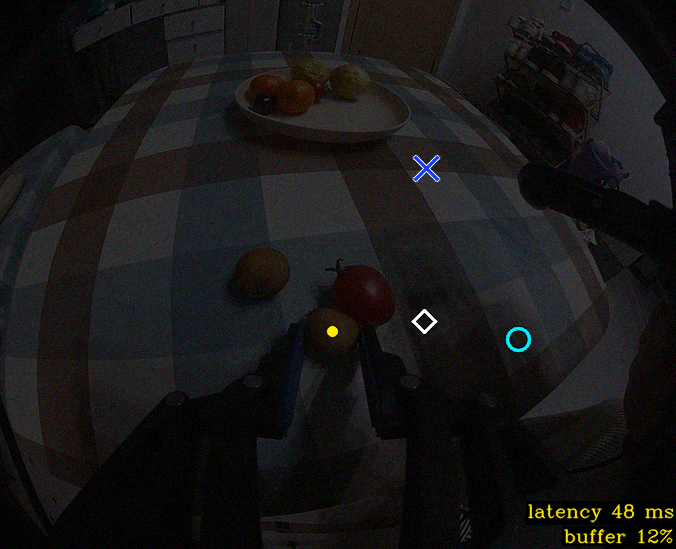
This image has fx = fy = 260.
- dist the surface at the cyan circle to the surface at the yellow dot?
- I'd say 14.6 centimetres.
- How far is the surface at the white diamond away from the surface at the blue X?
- About 16.1 centimetres apart.
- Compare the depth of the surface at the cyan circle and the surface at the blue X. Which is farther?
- The surface at the blue X is the more distant one.
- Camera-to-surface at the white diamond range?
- 14.9 centimetres.
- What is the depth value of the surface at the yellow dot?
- Estimated at 11.6 centimetres.
